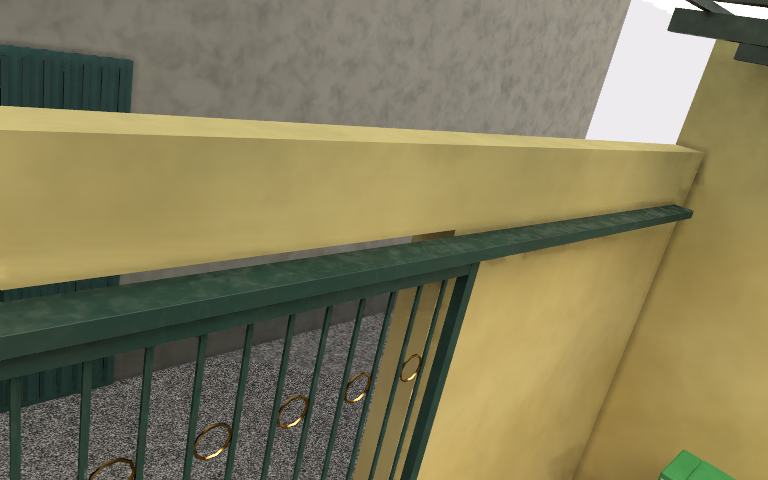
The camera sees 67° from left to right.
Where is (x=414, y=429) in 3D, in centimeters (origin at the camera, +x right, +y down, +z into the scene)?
(9.9, 61.6, 188.8)

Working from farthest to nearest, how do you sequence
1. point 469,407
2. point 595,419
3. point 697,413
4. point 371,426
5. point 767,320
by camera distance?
point 595,419 > point 697,413 > point 767,320 > point 469,407 > point 371,426

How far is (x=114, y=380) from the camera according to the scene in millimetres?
4244

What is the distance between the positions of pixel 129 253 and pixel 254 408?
355.4cm

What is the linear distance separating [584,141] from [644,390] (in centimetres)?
176.2

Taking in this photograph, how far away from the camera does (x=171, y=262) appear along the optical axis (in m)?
1.075

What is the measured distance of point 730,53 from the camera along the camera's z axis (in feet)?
9.320

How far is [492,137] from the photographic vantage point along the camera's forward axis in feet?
5.914

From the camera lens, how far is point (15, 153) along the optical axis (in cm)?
83.0

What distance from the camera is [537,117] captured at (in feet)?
22.429

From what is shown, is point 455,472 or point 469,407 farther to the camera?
point 455,472

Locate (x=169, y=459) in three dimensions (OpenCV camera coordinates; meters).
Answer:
(-1.357, 1.388, 3.675)

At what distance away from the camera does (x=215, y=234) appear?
111.7 centimetres

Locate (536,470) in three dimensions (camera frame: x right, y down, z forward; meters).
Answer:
(0.814, 1.230, 3.101)

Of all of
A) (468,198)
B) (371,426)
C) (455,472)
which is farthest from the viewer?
(455,472)

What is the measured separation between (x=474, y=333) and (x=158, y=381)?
3178 millimetres

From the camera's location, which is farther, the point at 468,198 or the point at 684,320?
the point at 684,320

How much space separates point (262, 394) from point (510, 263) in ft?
10.011

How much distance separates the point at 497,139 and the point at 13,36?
271.2cm

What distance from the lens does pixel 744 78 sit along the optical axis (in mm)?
2809

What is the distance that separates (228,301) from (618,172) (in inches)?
70.22

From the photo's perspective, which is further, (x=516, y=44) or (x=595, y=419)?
(x=516, y=44)

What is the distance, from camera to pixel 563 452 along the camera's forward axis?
10.890 feet
